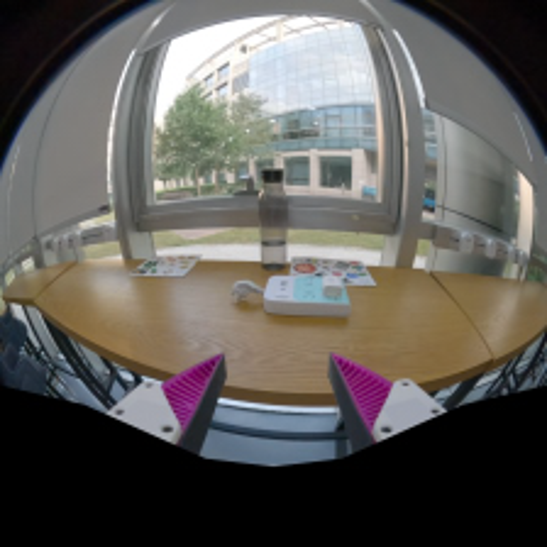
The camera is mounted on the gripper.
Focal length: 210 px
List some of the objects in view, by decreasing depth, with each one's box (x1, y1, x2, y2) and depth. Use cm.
colorful sticker sheet: [132, 254, 200, 276], 60.1 cm
colorful sticker sheet: [291, 256, 376, 286], 53.3 cm
clear water bottle: [259, 168, 288, 271], 47.6 cm
white power strip: [264, 276, 352, 317], 39.0 cm
white charger adapter: [322, 276, 344, 298], 36.9 cm

